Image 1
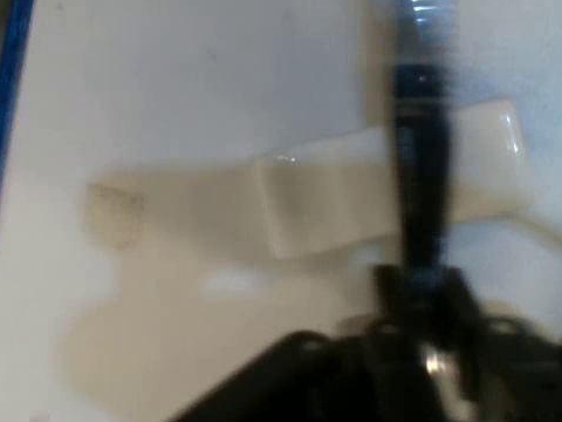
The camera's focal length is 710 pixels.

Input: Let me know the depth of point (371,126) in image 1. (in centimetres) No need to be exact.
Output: Close to 21 centimeters.
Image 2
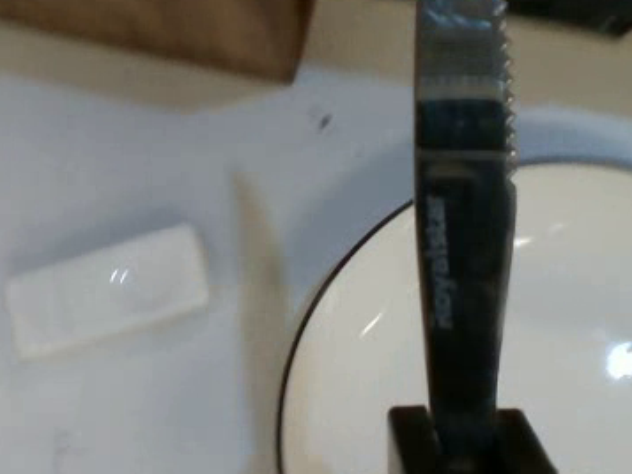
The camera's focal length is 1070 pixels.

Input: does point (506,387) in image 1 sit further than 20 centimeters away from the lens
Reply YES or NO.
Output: NO
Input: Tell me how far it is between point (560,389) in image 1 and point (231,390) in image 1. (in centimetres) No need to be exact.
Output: My estimate is 5 centimeters.
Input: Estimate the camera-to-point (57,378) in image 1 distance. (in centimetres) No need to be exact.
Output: 23 centimeters from the camera.
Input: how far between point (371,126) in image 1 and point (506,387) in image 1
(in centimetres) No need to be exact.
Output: Around 11 centimeters, point to point.
